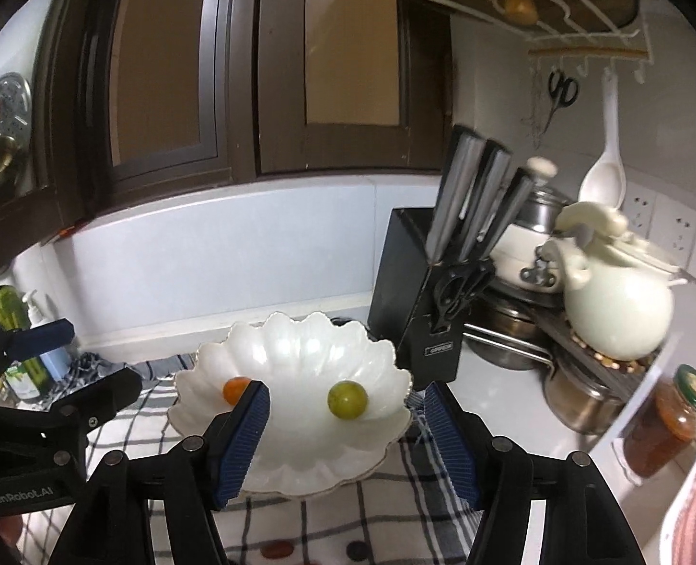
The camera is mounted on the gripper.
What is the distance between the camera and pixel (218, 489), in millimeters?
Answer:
Around 58 mm.
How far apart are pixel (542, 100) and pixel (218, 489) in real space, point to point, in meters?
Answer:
Around 0.561 m.
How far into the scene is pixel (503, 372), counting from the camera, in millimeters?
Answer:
Around 409 mm.
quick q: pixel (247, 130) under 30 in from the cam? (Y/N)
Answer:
Y.
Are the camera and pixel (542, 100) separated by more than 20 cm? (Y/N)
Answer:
Y.
